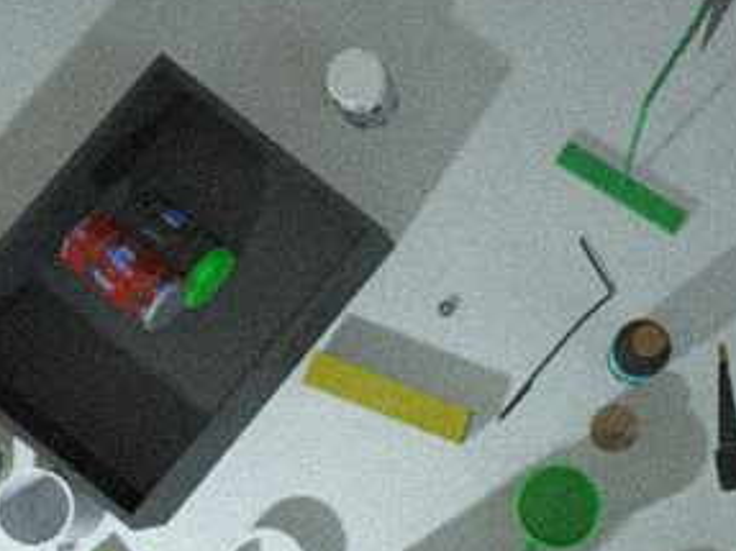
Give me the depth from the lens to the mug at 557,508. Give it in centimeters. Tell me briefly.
The camera is 144 centimetres from the mug at 557,508.

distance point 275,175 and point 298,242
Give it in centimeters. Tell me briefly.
8 centimetres

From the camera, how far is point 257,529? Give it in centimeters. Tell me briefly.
Point 257,529 sits about 144 centimetres away.

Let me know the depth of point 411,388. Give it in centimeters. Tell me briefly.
144 centimetres.

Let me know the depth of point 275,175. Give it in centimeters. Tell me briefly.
153 centimetres.

